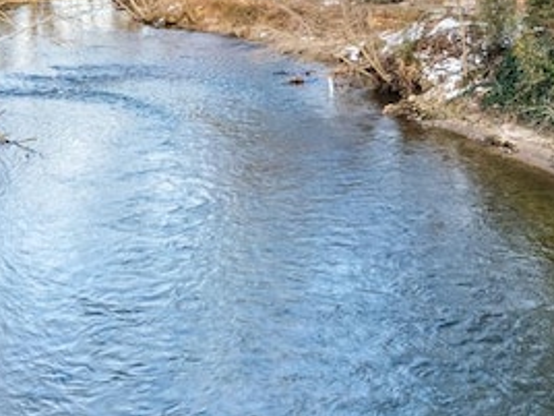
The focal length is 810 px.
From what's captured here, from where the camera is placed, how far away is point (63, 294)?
9118 mm

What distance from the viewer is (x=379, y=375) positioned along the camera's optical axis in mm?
7745

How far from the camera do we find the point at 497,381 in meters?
7.70

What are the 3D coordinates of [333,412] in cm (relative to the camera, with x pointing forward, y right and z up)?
(710, 45, -172)

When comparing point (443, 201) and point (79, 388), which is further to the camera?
point (443, 201)

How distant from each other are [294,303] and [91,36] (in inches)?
998

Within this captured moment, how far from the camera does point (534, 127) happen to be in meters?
15.7

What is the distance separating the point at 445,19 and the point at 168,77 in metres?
7.46

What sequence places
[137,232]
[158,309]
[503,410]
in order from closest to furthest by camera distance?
[503,410] → [158,309] → [137,232]

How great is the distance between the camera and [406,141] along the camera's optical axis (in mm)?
16201

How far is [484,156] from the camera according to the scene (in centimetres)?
1517

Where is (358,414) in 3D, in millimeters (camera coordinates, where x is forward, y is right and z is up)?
(7107, 656, -1730)

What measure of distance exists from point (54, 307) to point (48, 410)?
206cm

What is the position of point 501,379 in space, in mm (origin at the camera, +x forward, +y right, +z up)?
(7738, 1946, -1516)

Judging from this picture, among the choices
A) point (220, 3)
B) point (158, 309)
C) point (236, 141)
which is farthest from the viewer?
point (220, 3)

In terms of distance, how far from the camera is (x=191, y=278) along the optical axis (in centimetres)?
964

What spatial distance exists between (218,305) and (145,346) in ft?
3.92

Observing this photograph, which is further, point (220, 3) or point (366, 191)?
point (220, 3)

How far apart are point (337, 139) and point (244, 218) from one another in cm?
498

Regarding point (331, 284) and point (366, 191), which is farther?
point (366, 191)

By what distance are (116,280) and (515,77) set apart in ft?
34.6

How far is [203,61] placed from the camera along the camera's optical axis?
25.8m

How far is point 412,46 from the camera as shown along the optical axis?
20834mm
